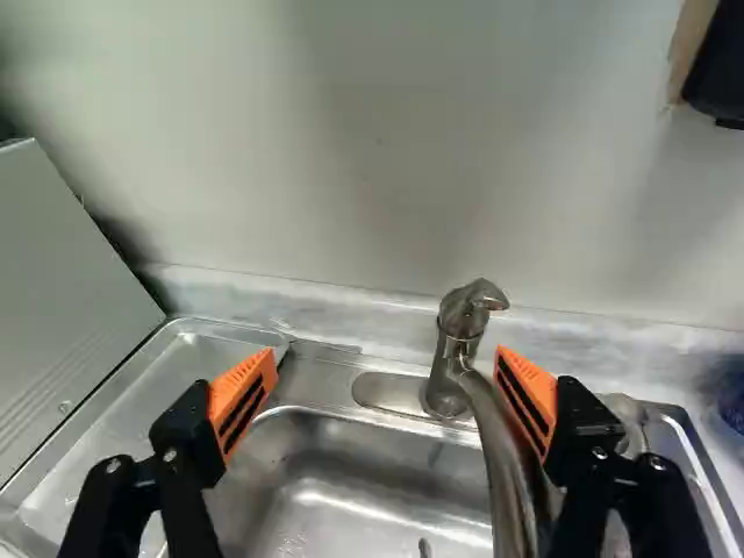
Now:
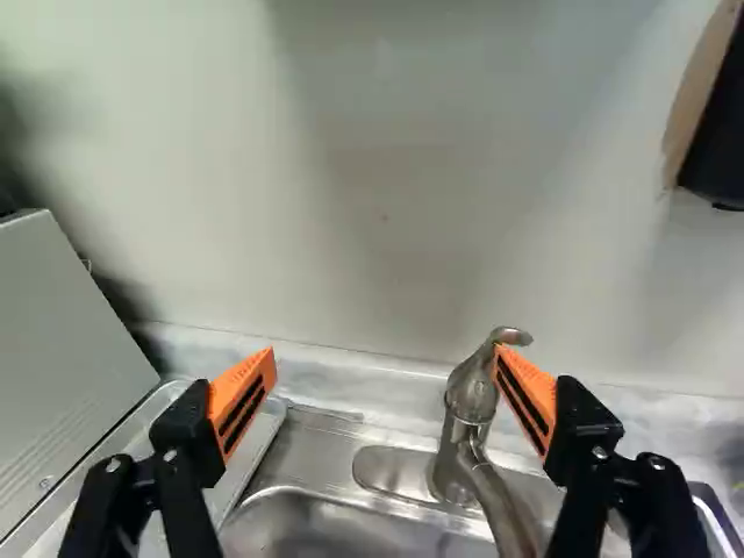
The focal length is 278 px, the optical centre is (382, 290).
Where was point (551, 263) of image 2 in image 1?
[548, 188]
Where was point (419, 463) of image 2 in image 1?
[413, 384]
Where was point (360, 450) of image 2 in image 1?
[359, 376]
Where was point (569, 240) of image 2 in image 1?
[567, 162]
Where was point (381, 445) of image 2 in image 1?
[378, 372]
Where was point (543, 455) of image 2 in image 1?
on the gripper
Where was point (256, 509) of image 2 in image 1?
[266, 425]
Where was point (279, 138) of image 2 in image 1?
[266, 49]
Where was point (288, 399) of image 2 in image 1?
[290, 334]
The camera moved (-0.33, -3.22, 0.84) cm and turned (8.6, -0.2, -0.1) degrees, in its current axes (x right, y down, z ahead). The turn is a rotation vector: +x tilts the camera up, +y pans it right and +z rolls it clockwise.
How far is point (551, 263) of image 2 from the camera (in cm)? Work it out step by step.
In image 1: (548, 188)
Lens distortion: small
Corrected for the turn = (548, 188) rotated by (-8.6, 0.2, 0.1) degrees = (542, 233)
Shift in y = 233 - 263 = -30 px
Pixels from centre = 233 - 290 = -57 px
Depth = (focal length * move down - pixels from centre * move ahead) / shift = (278 * (-3.22) - (-57) * 0.84) / (-30) = (-895.16 - (-47.88)) / (-30) = -847.28 / (-30) = 28.2 cm
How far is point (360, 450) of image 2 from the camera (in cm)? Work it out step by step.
In image 1: (359, 376)
Lens distortion: small
Corrected for the turn = (359, 376) rotated by (-8.6, 0.2, 0.1) degrees = (358, 424)
Shift in y = 424 - 450 = -26 px
Pixels from centre = 424 - 290 = 134 px
Depth = (focal length * move down - pixels from centre * move ahead) / shift = (278 * (-3.22) - 134 * 0.84) / (-26) = (-895.16 - 112.56) / (-26) = -1007.72 / (-26) = 38.8 cm
